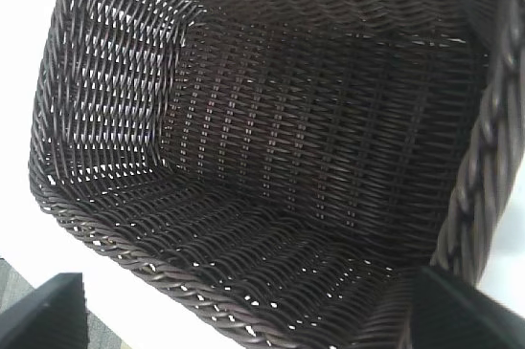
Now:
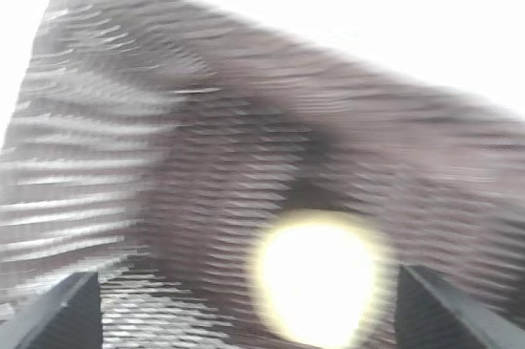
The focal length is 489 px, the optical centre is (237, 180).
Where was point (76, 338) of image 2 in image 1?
on the gripper
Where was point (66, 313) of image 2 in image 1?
on the gripper
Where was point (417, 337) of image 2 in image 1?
on the gripper
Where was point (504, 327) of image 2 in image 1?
on the gripper
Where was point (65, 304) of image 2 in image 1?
on the gripper
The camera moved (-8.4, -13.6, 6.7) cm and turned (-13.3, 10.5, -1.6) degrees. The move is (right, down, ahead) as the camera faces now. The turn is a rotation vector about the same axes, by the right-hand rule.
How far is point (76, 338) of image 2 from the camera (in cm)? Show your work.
In image 1: it moves with the camera, so can't triangulate
Depth ≈ 10.6 cm
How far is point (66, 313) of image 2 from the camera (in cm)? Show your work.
In image 1: it moves with the camera, so can't triangulate
Depth ≈ 10.1 cm
